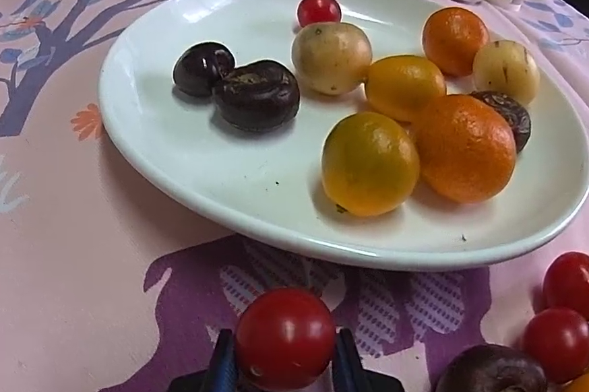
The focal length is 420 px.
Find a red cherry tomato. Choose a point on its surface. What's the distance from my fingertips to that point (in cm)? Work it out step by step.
Where the fingertips would meet: at (282, 349), depth: about 13.1 cm
Red cherry tomato: at (285, 340), depth: about 10.6 cm
Ahead = object depth - fingertip depth = 10.6 - 13.1 = -2.5 cm
Right of the fingertips: about 0.1 cm
Down from the fingertips: about -0.9 cm
Straight-line distance = sqrt(ahead^2 + right^2 + down^2) = sqrt((-2.5)^2 + 0.1^2 + (-0.9)^2) = 2.7 cm
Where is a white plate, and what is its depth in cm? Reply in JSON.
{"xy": [189, 161], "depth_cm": 17.3}
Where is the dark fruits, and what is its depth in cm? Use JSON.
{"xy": [236, 87], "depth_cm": 17.3}
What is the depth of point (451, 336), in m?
0.142
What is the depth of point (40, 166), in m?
0.179
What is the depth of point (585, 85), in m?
0.277
